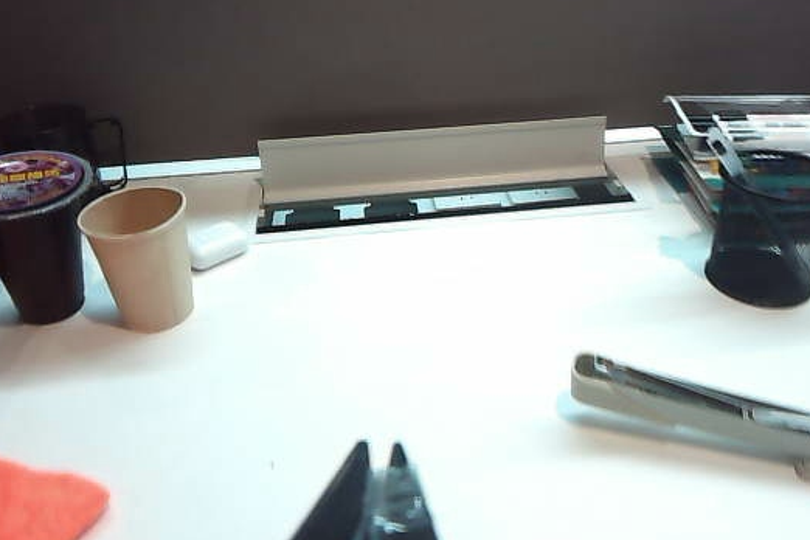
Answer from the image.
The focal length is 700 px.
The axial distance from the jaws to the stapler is 23.5 cm.
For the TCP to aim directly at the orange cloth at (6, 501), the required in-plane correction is 23.1 cm left and 25.6 cm down.
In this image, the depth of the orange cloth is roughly 38.3 cm.
